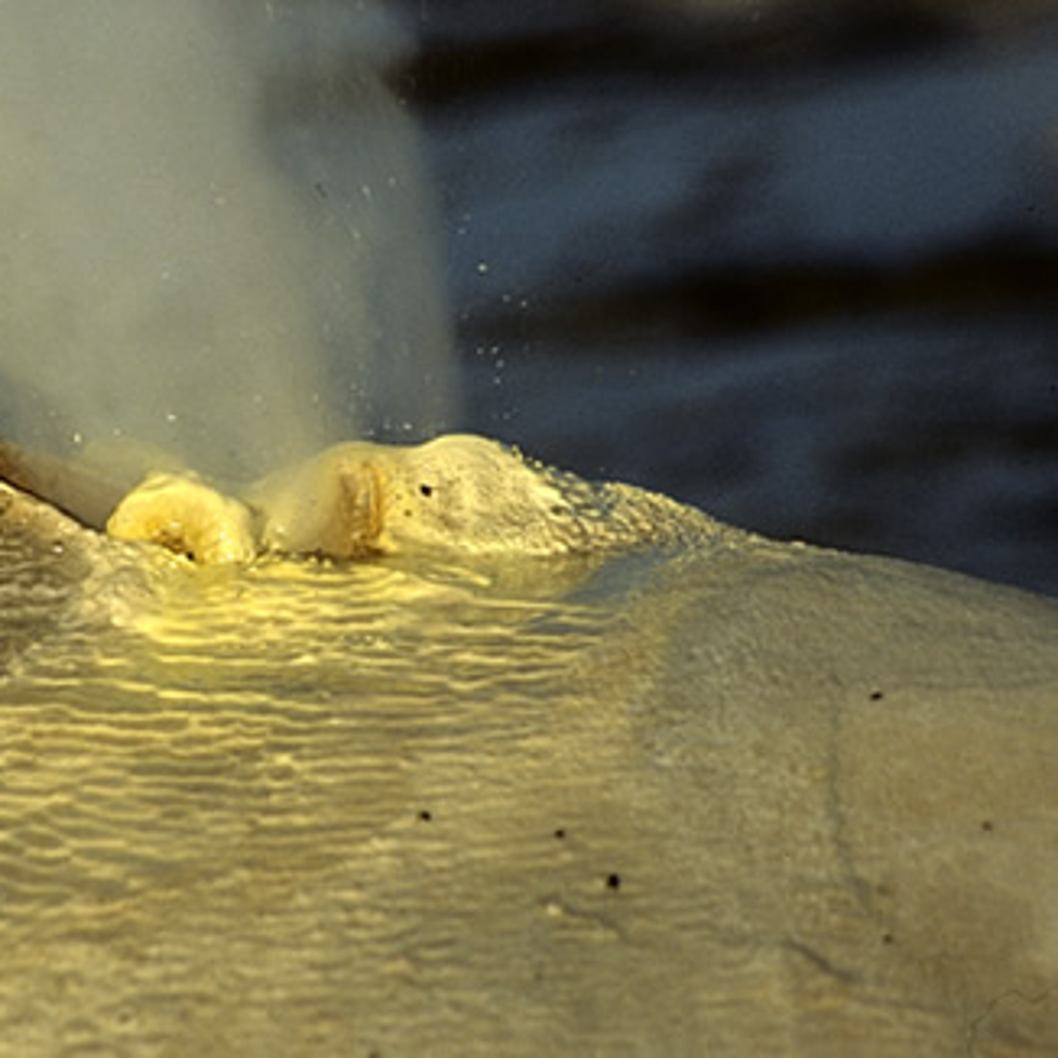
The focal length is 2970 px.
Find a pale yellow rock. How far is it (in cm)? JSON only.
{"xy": [186, 520], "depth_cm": 382.0}
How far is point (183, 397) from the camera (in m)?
4.741
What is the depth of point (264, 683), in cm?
349.8
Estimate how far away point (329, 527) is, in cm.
382.8
